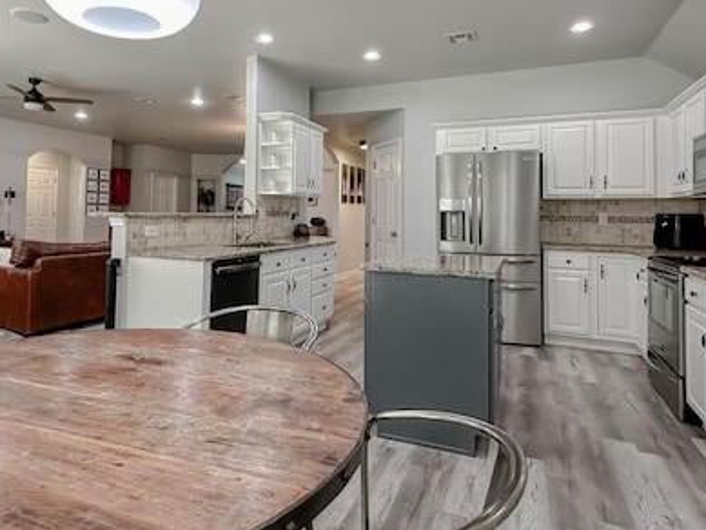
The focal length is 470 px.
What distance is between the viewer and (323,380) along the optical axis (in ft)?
4.37

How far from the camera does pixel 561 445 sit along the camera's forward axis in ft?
9.18

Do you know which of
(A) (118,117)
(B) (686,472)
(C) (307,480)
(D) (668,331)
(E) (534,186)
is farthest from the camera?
(A) (118,117)

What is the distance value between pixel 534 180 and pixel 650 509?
2.95 m

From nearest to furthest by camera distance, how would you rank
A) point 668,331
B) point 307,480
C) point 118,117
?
1. point 307,480
2. point 668,331
3. point 118,117

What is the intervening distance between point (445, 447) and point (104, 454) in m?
2.12

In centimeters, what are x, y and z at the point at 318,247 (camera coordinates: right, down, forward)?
(-39, -22, 493)

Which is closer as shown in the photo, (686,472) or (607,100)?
(686,472)

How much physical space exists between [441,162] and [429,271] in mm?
2558

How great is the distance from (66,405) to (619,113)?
5039 millimetres

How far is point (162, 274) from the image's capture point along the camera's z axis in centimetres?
334

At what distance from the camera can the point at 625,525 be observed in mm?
2160

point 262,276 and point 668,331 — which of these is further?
point 262,276

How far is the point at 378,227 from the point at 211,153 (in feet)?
25.0

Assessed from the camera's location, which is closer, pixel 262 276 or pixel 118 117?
pixel 262 276

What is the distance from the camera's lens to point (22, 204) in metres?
7.95

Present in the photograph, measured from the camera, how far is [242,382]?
50.8 inches

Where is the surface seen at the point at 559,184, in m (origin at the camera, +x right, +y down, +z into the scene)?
(2.00, -0.84, 4.80)

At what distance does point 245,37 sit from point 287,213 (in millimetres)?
2046

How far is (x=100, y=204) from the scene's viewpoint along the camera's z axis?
9668 millimetres

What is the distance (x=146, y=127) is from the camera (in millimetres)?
8580

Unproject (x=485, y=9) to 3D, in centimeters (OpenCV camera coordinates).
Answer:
(103, -202, 357)

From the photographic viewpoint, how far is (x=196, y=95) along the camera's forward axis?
242 inches
